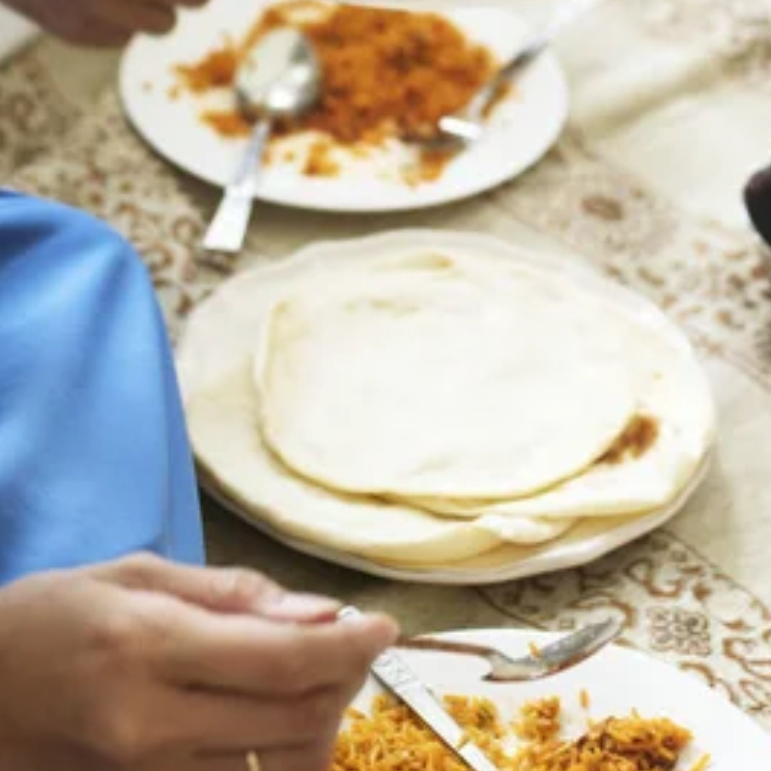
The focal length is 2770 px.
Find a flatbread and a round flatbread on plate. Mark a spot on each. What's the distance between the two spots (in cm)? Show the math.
Flatbread: at (398, 523), depth ≈ 121.0 cm
Round flatbread on plate: at (444, 517), depth ≈ 121.3 cm
Difference in the image plane ≈ 2.0 cm
Depth difference = 121.3 − 121.0 = 0.3 cm
Straight-line distance = √(difference in the image plane² + depth difference²) = √(2.0² + 0.3²) = 2.0 cm
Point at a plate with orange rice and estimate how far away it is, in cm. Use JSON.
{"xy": [352, 102], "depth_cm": 149.4}
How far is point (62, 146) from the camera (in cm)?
151.4
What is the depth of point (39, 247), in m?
1.203
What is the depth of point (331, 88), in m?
1.503
